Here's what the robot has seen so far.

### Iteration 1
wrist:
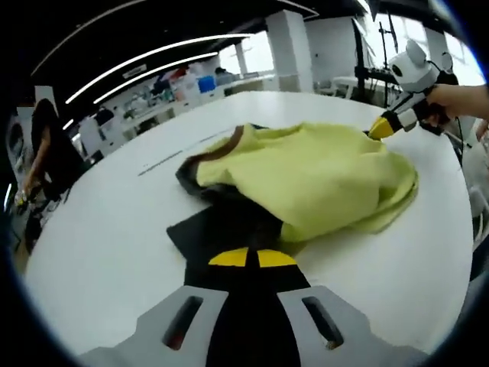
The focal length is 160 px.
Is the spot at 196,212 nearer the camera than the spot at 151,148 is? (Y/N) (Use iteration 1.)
Y.
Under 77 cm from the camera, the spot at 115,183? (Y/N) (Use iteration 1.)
Y.

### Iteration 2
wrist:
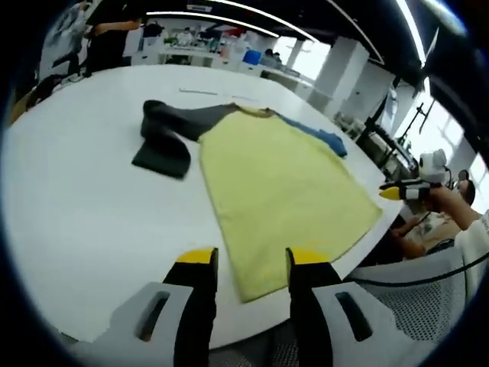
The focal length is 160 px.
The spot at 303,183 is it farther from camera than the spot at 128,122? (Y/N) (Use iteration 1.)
N.
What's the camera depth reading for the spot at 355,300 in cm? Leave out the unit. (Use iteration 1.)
8

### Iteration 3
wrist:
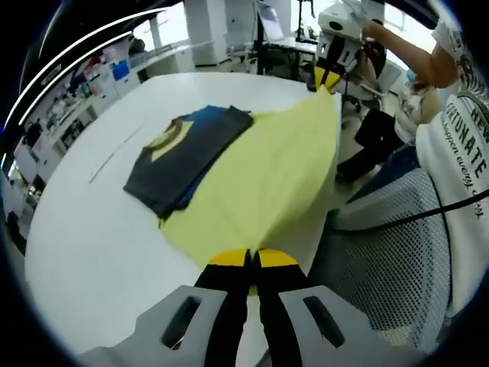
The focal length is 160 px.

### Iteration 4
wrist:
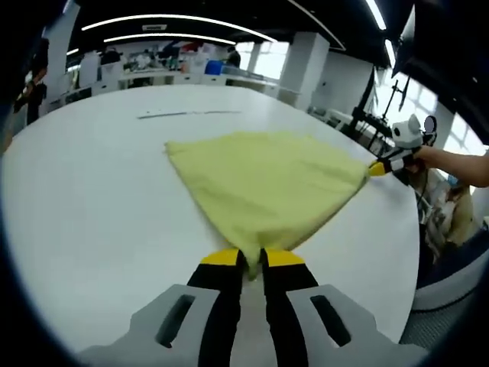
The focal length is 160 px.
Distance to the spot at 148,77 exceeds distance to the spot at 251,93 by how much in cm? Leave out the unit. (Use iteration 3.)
185
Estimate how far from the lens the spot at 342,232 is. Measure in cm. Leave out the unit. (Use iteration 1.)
13
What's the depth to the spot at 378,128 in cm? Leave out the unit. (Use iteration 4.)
58
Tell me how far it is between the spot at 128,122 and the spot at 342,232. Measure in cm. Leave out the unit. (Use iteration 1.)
530
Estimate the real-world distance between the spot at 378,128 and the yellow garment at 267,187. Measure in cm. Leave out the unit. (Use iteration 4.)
76
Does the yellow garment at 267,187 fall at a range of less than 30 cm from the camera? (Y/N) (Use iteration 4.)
Y.
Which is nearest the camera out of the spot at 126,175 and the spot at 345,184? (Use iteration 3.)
spot at 126,175
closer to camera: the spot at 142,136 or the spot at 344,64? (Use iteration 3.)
spot at 344,64
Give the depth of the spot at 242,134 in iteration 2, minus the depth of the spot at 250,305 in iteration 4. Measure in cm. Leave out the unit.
23
